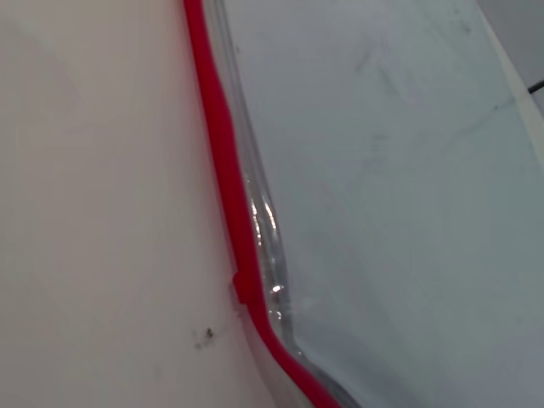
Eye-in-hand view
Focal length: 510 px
Prompt: Pick the nearer of the bare worktop located at <93, 204> and the bag located at <399, 187>.
Response: It's the bare worktop.

Prompt: Pick the nearer of point <456, 27> and point <407, 138>.
Response: It's point <407, 138>.

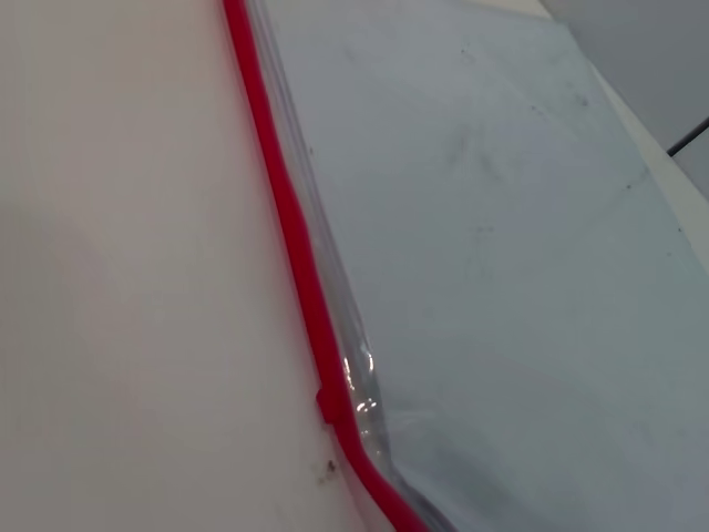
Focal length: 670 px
Prompt: Pick the nearer of point <513, 234> and point <341, 299>.
Response: It's point <341, 299>.

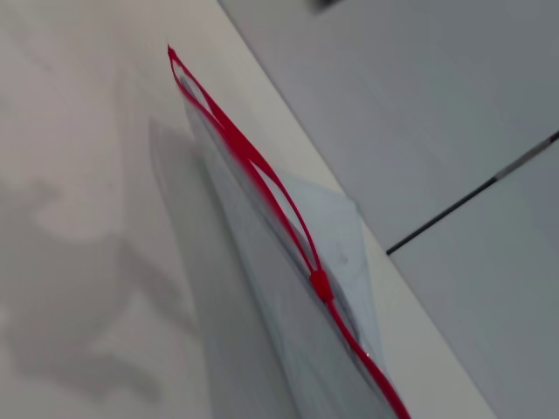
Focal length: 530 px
Prompt: Pick the nearer of point <72, 262> and the zipper located at <262, 175>.
Response: It's point <72, 262>.

